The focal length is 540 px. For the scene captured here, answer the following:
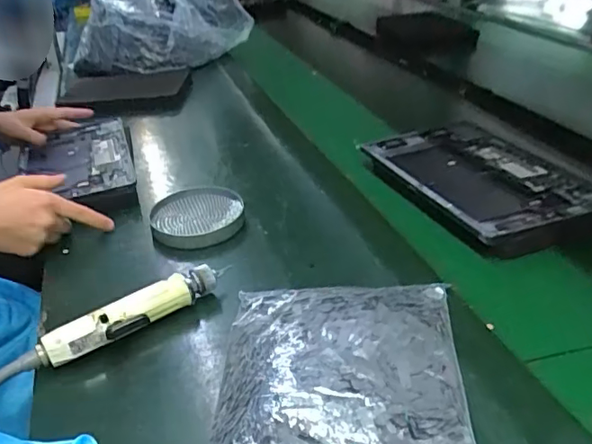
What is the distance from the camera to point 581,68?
4.936ft

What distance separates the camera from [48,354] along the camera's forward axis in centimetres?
43.0

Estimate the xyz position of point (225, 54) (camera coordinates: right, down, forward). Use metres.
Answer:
(-0.168, -0.382, 1.271)

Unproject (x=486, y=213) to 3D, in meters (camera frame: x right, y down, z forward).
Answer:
(0.199, -0.006, 0.619)

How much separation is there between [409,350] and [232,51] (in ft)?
3.355

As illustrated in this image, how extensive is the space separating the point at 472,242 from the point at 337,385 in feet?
0.892

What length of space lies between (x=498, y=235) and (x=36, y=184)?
0.509 m

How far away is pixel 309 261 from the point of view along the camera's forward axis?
0.583 metres

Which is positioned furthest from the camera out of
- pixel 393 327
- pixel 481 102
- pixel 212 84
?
pixel 212 84

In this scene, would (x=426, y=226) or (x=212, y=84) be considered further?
(x=212, y=84)

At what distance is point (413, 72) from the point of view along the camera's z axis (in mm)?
1192

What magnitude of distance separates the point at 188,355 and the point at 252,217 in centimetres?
23.1

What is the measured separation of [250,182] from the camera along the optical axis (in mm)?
753

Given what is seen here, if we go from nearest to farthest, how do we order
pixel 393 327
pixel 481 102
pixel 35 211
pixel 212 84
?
pixel 393 327 → pixel 35 211 → pixel 481 102 → pixel 212 84

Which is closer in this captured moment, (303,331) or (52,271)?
(303,331)

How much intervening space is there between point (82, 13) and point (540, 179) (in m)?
1.496

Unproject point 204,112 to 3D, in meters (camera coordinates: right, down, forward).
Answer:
(-0.172, -0.201, 1.007)

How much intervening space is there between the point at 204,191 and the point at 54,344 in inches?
12.43

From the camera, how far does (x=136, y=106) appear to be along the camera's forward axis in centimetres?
101.7

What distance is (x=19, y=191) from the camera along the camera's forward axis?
0.570 metres

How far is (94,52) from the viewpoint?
1173 millimetres

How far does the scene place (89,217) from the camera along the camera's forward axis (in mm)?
626

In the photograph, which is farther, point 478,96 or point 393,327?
point 478,96
